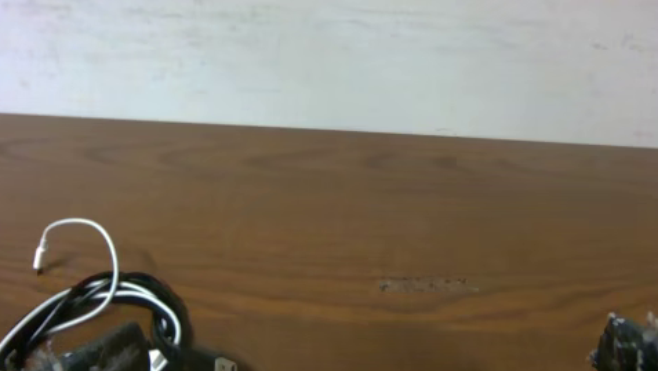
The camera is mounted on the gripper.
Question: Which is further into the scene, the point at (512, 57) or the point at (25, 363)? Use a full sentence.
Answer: Of the point at (512, 57) and the point at (25, 363), the camera is farther from the point at (512, 57).

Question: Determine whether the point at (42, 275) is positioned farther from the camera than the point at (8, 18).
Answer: No

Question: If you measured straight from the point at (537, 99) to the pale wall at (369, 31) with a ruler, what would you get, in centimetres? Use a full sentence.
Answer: The 3D distance between the point at (537, 99) and the pale wall at (369, 31) comes to 23.4 cm.

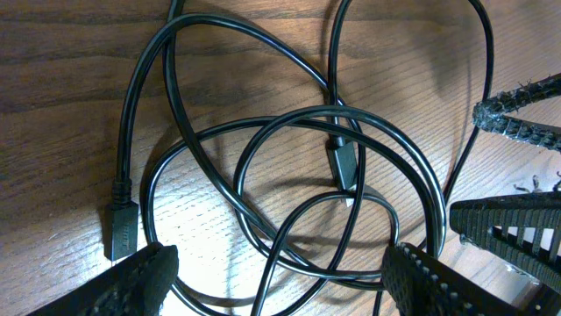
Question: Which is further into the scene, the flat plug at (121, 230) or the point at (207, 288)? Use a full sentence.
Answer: Of the flat plug at (121, 230) and the point at (207, 288), the camera is farther from the point at (207, 288).

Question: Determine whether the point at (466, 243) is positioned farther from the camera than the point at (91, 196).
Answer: Yes

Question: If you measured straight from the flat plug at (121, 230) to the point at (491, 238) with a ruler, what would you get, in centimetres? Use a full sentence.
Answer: The 3D distance between the flat plug at (121, 230) and the point at (491, 238) comes to 15.0 cm.

